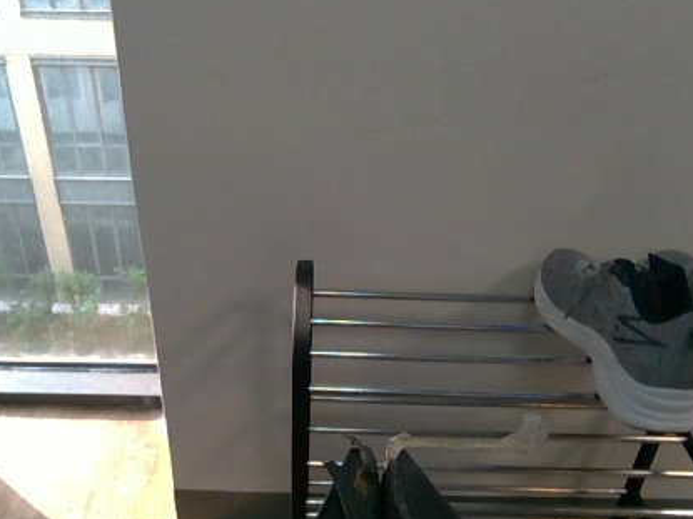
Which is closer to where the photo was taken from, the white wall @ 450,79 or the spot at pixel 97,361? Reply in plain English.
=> That's the white wall @ 450,79.
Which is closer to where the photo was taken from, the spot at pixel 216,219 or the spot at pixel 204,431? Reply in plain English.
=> That's the spot at pixel 216,219.
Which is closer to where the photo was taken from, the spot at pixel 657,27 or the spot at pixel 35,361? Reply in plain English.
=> That's the spot at pixel 657,27.
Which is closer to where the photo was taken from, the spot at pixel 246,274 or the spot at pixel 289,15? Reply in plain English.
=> That's the spot at pixel 289,15.
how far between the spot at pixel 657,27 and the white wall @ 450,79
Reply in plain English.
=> approx 18.5 cm
